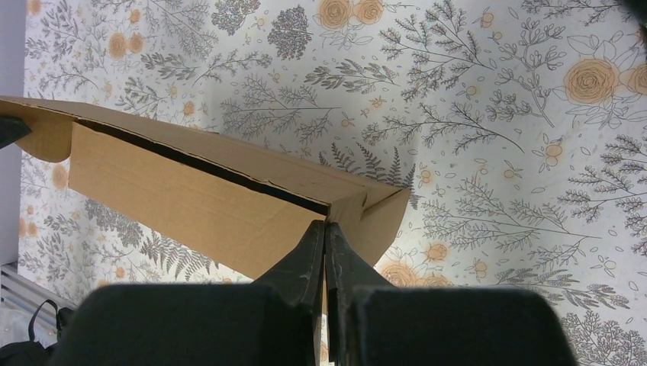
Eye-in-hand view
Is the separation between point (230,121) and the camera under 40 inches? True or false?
true

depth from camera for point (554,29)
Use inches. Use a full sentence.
From the lens, point (554,29) is about 11.7 inches away.

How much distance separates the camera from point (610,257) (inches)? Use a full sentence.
Along the camera's viewing axis, point (610,257) is 11.6 inches out.

